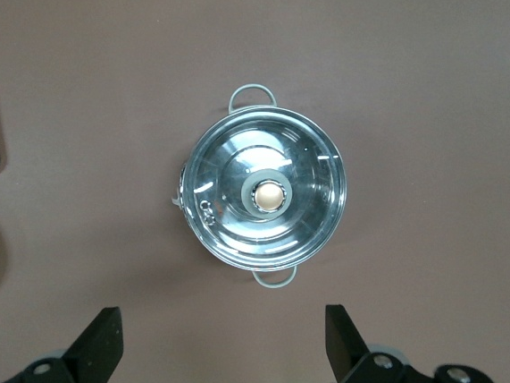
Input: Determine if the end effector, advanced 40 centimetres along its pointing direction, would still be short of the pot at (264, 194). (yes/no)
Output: No.
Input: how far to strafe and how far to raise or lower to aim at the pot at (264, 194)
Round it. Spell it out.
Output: Right: four centimetres / up: one centimetre.
